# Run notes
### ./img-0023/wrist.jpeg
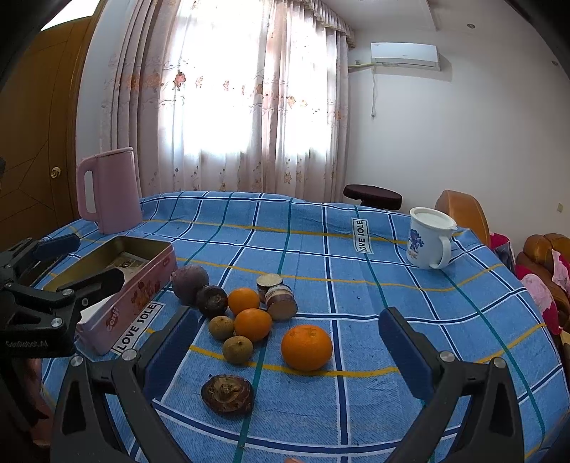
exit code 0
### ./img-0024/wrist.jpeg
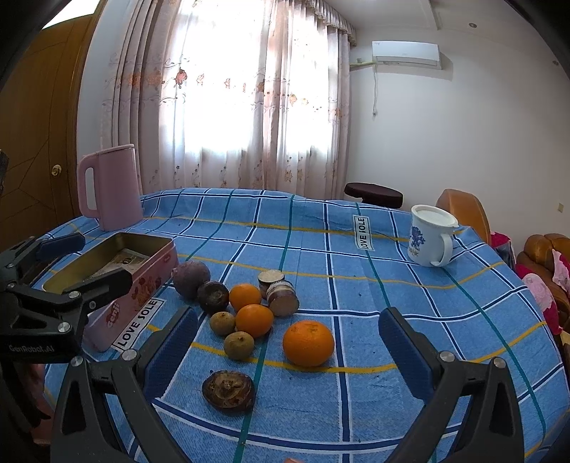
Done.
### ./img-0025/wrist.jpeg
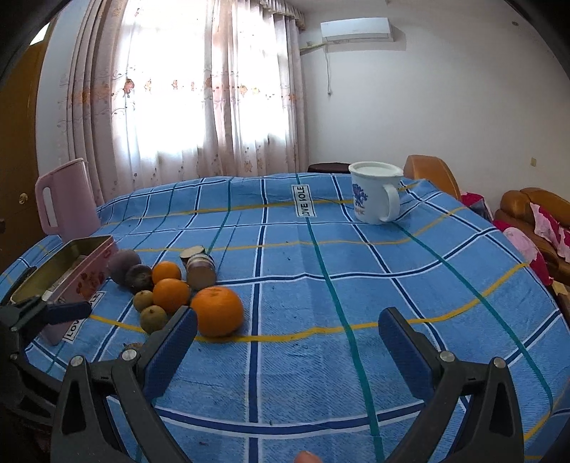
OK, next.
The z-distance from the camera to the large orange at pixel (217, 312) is 6.3 inches.
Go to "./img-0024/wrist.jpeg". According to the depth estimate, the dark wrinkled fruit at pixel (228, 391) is 5.2 inches from the camera.
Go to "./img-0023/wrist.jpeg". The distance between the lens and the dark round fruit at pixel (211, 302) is 9.1 inches.
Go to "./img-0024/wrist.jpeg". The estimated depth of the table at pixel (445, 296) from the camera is 10.7 inches.
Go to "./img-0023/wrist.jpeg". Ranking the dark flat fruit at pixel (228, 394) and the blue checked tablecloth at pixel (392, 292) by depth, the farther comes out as the blue checked tablecloth.
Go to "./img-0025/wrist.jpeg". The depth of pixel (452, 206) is 11.2 inches.
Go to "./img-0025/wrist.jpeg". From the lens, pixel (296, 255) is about 10.9 inches away.
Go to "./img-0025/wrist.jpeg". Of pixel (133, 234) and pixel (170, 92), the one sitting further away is pixel (170, 92).
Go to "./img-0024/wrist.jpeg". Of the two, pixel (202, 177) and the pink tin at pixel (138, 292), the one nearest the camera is the pink tin at pixel (138, 292).
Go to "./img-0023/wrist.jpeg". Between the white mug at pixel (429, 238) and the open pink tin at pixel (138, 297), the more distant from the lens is the white mug.
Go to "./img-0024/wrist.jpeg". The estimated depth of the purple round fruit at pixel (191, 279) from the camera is 9.4 inches.
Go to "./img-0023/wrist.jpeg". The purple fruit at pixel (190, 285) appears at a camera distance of 9.4 inches.
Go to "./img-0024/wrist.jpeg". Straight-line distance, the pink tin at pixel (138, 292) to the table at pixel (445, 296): 17.2 inches.
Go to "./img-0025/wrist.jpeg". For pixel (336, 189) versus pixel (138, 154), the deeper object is pixel (138, 154).
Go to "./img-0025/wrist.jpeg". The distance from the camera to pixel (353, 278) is 9.0 inches.
